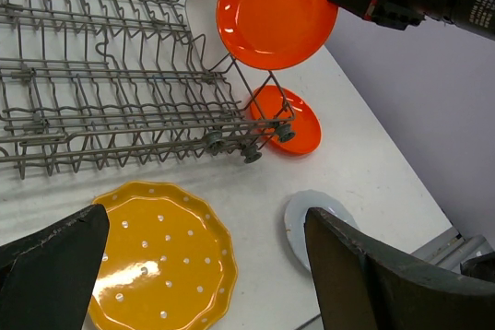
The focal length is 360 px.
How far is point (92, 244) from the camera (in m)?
0.13
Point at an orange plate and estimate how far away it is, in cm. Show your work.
Position in the image: (276, 17)
Endpoints: (217, 9), (336, 9)
Size in pixels = 336 - 217 = 119 px
Real size ~ 15.0 cm
Distance = focal length * real size / size in pixels = 360 * 15.0 / 119 = 45.4 cm
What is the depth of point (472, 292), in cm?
5.7
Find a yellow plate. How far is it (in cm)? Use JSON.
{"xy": [167, 272], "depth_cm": 42.0}
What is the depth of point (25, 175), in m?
0.41
